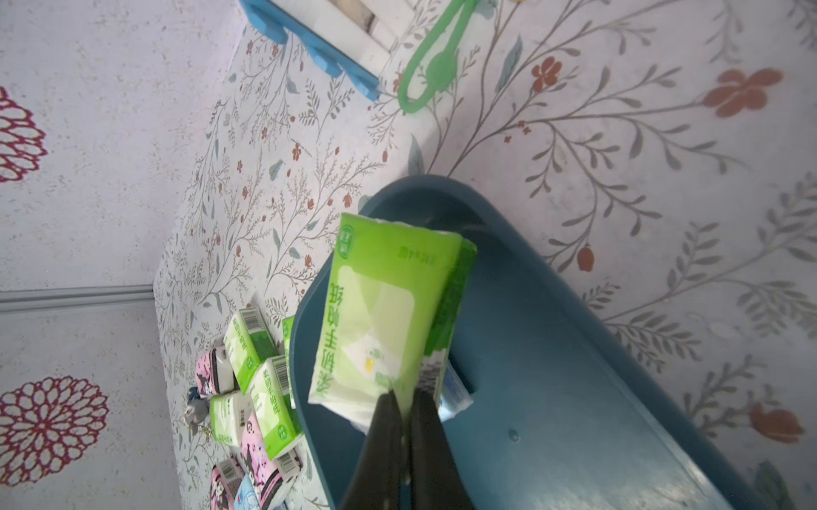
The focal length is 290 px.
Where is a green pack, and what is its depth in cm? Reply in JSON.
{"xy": [248, 341], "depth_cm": 31.1}
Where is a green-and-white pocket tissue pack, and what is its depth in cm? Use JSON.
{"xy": [401, 344], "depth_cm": 10.1}
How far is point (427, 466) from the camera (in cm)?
6.4
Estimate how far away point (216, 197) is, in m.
0.441
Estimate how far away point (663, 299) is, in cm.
12.2
